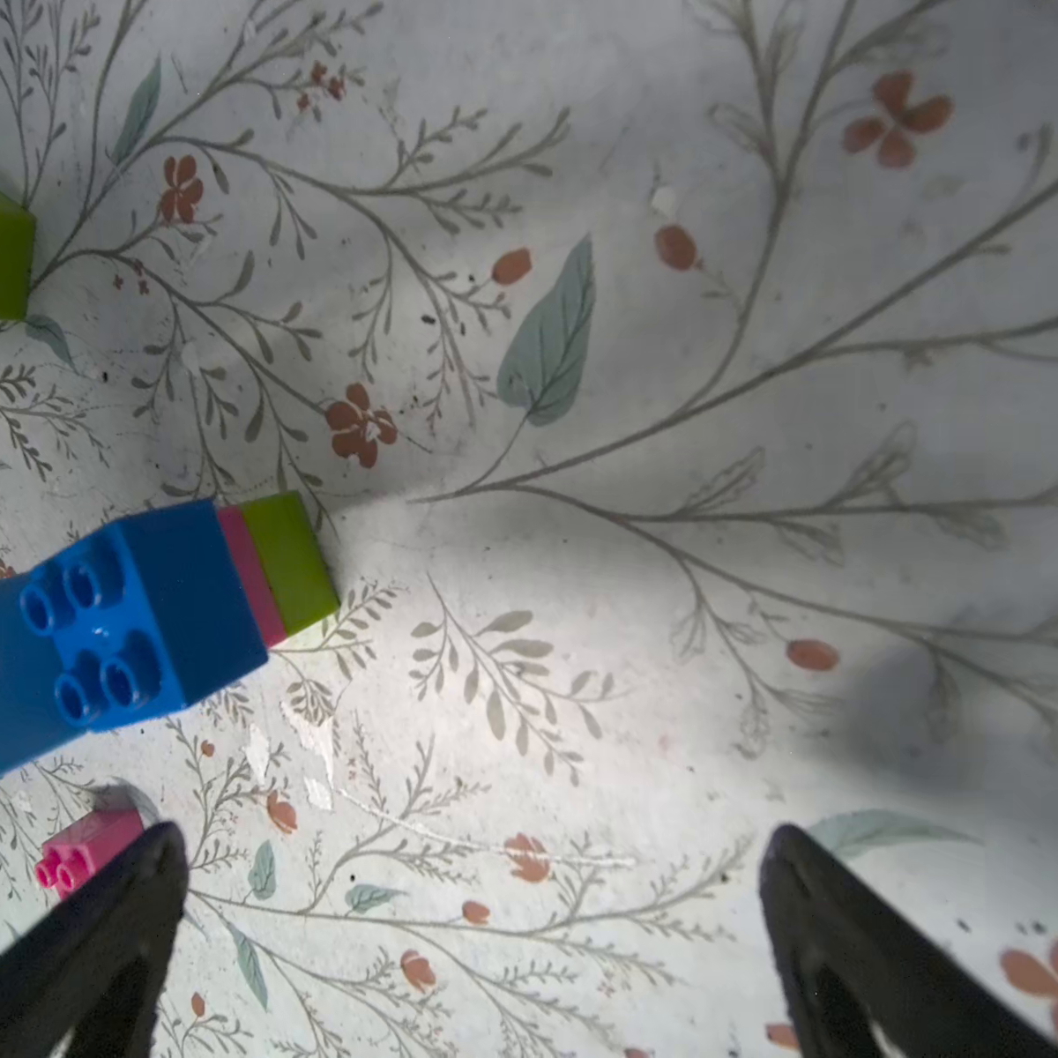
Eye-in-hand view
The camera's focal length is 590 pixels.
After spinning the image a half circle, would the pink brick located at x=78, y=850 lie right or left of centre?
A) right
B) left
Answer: A
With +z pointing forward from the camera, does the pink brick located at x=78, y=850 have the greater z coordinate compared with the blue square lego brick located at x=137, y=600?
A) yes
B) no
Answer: A
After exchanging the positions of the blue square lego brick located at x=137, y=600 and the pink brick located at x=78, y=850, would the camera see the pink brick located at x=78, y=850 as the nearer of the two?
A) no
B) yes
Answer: B
